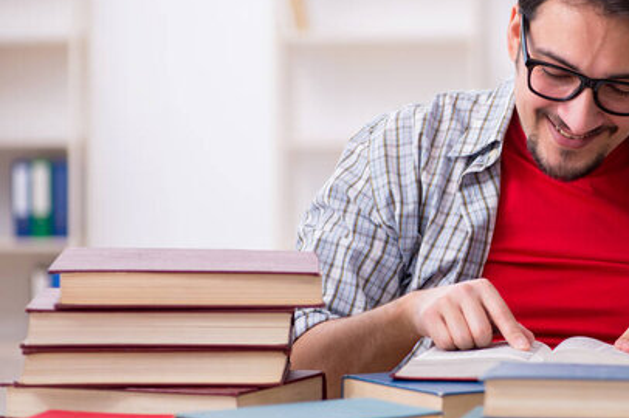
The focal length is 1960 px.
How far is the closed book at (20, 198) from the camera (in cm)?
624.5
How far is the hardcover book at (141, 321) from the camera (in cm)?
191.8
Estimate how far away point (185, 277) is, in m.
1.92
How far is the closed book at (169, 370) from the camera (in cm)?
191.3
